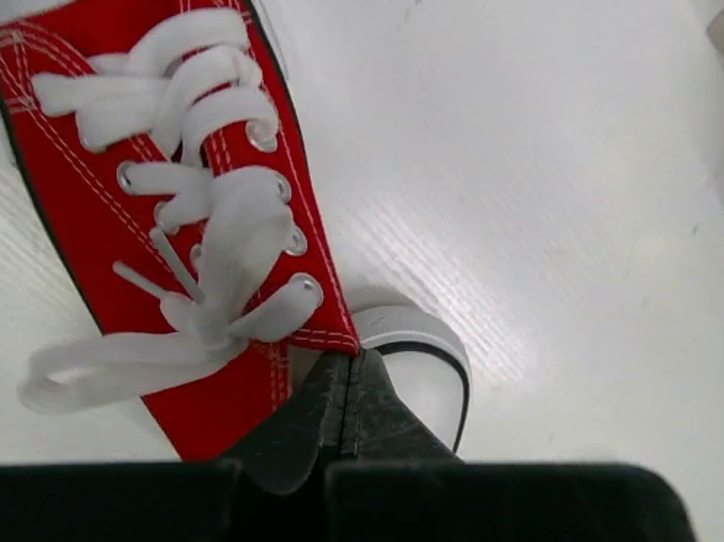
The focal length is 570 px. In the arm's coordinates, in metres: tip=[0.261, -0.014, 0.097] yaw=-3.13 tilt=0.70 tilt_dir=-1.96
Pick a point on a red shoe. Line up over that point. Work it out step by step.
Red shoe: at (140, 89)
Where the gripper would land: (291, 283)
Gap right in the picture ≈ -0.047 m
Gap up in the picture ≈ 0.070 m
Picture right, in the arm's axes = (cos(yaw), sin(yaw)) = (cos(-3.13), sin(-3.13)) = (-1.000, -0.012)
Picture up, in the arm's axes = (-sin(yaw), cos(yaw)) = (0.012, -1.000)
Move = gap right · picture right + gap up · picture up = -0.047 · (-1.000, -0.012) + 0.070 · (0.012, -1.000) = (0.048, -0.069) m
Target = tip + move = (0.261, -0.014) + (0.048, -0.069) = (0.309, -0.083) m
Distance to move = √(0.048² + (-0.069)²) = 0.084 m
Lined up to begin with (within 0.02 m)? 0.084 ≥ 0.02, so no
